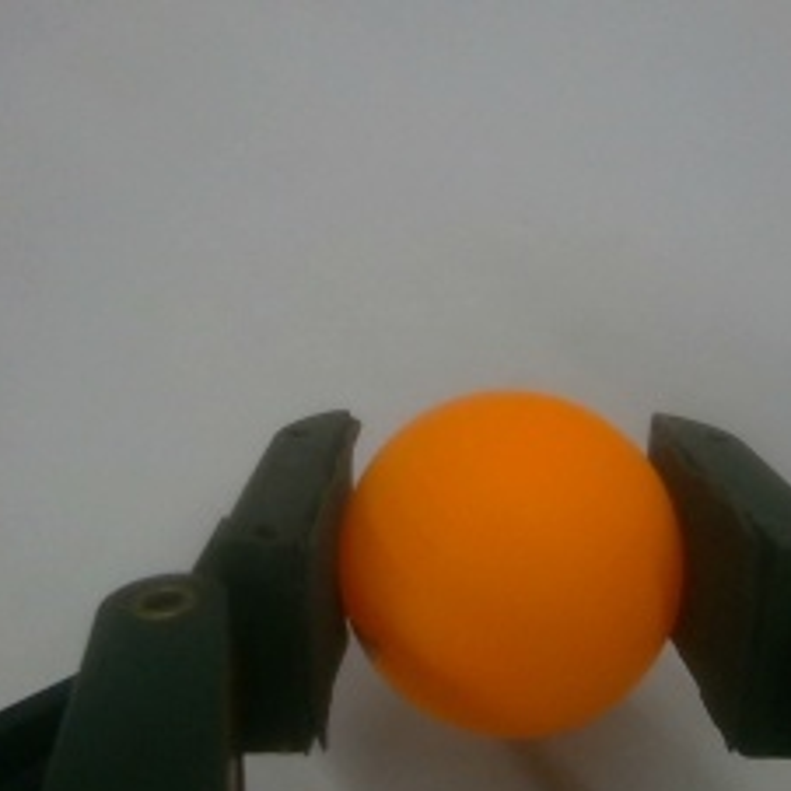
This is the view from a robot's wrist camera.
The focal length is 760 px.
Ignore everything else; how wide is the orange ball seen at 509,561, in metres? ~0.036 m
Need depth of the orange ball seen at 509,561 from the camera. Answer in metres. ~0.072 m
